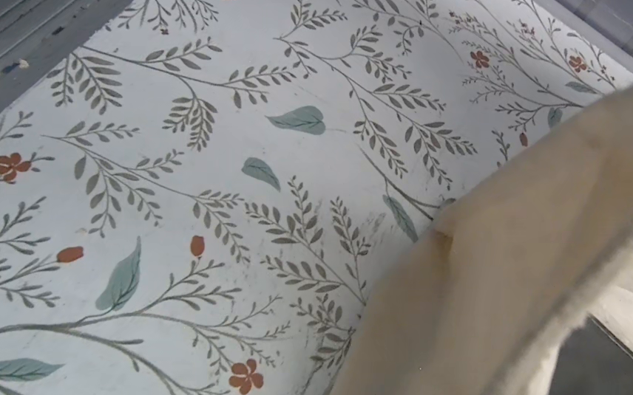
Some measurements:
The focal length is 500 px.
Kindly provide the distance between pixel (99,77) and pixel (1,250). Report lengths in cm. 9.1
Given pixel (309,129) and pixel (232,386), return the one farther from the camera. pixel (309,129)
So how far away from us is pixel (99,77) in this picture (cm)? 29.9
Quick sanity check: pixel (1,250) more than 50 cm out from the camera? Nope
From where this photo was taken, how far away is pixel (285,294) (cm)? 26.8
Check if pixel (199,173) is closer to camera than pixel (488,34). Yep
